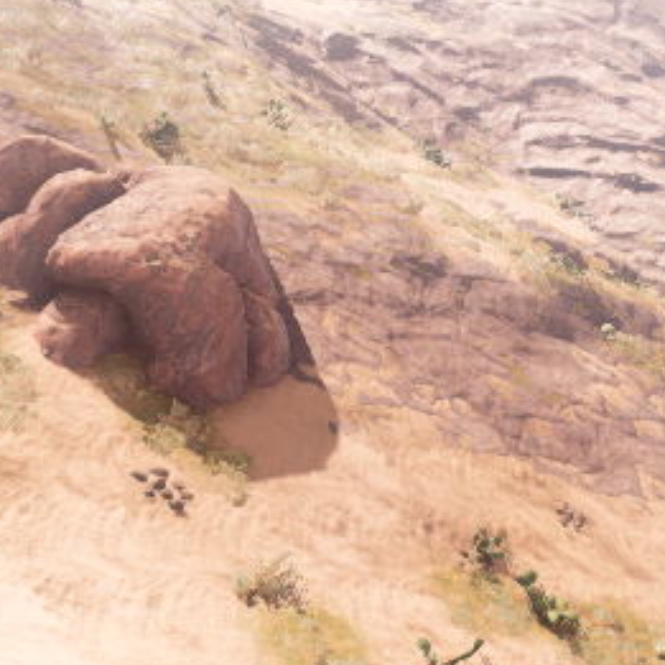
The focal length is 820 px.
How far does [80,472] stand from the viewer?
10.3 m

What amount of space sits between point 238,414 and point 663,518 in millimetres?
8171

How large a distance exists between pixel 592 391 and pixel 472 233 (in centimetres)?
540

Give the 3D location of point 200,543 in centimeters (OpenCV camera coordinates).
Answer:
(-146, 233, 989)

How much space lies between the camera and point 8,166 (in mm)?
13476

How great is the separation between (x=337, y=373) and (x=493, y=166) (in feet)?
49.2

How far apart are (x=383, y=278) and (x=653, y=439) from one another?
6438 mm

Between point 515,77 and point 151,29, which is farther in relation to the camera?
point 515,77

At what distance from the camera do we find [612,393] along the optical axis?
56.2 feet

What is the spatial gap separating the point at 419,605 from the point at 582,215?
1699 centimetres

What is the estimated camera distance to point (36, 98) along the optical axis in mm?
15873

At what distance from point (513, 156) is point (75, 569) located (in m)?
22.3

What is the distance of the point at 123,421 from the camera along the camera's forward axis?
11398mm

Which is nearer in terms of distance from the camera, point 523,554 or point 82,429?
point 82,429

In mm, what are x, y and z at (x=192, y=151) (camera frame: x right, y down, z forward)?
(-2953, -3973, 17509)

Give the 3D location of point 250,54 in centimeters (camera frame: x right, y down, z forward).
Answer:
(-241, -849, 2411)

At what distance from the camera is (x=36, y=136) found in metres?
13.8

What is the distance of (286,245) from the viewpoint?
15.9 meters

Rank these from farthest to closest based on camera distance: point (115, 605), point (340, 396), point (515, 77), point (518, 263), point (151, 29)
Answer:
point (515, 77)
point (151, 29)
point (518, 263)
point (340, 396)
point (115, 605)

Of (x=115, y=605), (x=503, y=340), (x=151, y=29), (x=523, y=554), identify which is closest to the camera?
(x=115, y=605)

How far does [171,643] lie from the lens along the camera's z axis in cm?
816

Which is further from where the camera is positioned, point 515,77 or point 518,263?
point 515,77

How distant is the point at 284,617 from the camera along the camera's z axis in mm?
9123
